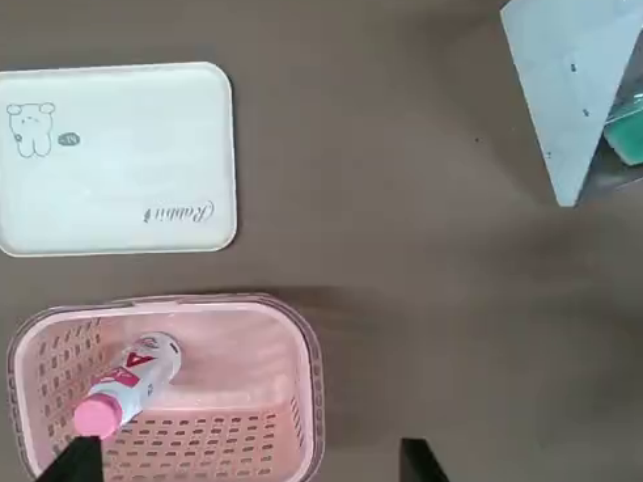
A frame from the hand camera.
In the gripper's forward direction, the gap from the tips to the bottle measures 0.374 meters.
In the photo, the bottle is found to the left of the gripper.
